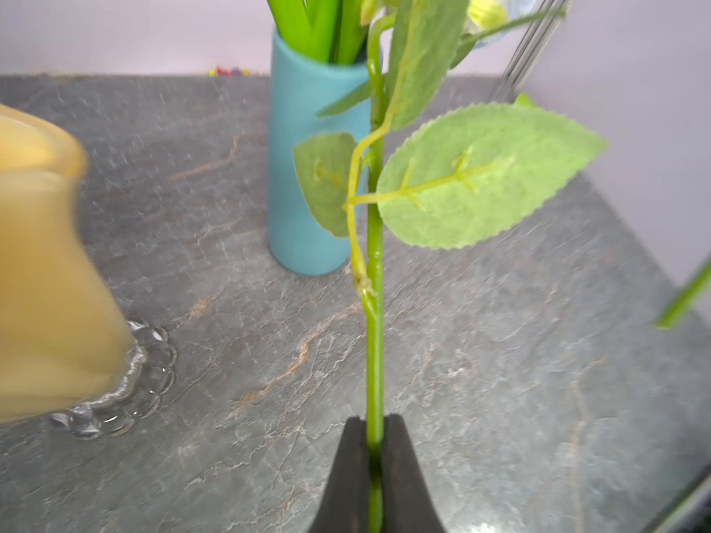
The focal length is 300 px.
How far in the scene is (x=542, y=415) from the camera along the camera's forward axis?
327 millimetres

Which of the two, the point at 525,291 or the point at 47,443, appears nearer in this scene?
the point at 47,443

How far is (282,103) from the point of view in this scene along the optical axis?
0.653 feet

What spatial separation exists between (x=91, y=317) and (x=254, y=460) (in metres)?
0.172

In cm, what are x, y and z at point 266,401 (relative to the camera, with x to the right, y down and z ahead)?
(-8.2, 11.8, 28.5)

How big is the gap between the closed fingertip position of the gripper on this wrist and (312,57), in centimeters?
19.5

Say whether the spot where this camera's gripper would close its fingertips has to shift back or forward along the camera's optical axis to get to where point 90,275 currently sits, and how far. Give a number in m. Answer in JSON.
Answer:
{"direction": "forward", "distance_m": 0.062}

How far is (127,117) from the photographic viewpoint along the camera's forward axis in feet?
1.340

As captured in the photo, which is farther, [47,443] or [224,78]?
[224,78]

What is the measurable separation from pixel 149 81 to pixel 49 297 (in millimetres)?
442

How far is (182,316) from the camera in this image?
0.306 metres

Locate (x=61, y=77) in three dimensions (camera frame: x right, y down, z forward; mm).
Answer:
(-398, -240, 418)

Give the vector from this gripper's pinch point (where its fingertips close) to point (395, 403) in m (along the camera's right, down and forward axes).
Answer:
(0.037, 0.081, 0.209)

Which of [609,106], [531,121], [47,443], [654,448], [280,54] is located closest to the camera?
[531,121]

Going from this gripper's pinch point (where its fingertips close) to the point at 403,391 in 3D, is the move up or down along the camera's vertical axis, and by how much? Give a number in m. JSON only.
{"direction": "down", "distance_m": 0.072}

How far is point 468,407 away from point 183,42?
60.9cm

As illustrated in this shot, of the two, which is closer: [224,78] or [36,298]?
[36,298]

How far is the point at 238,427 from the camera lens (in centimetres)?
27.2

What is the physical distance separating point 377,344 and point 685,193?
64.9 cm

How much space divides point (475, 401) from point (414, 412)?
0.235 ft

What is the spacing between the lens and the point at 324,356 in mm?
313

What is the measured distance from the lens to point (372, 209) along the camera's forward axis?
89mm

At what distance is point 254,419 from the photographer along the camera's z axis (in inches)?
10.91

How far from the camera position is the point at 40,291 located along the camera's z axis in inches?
5.16

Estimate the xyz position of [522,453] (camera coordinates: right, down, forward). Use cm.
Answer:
(17.4, 18.1, 30.5)

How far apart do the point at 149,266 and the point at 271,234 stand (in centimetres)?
13.0

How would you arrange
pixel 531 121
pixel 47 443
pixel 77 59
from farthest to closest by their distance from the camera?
pixel 77 59
pixel 47 443
pixel 531 121
